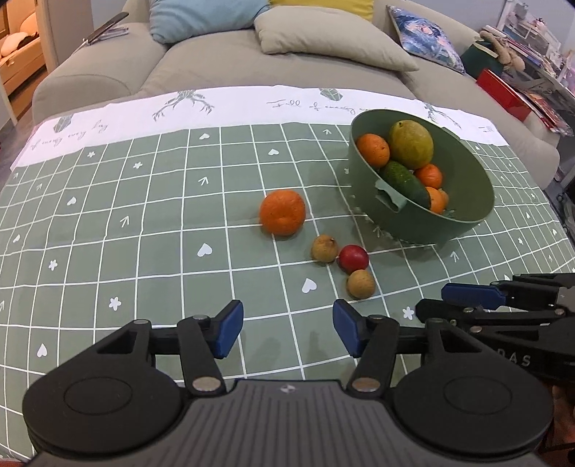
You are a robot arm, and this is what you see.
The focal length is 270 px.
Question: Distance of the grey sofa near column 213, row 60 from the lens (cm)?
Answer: 56.5

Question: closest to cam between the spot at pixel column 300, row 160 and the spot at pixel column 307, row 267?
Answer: spot at pixel column 307, row 267

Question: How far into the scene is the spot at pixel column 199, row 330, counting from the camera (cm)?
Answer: 9.0

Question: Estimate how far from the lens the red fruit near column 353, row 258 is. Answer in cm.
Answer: 25.3

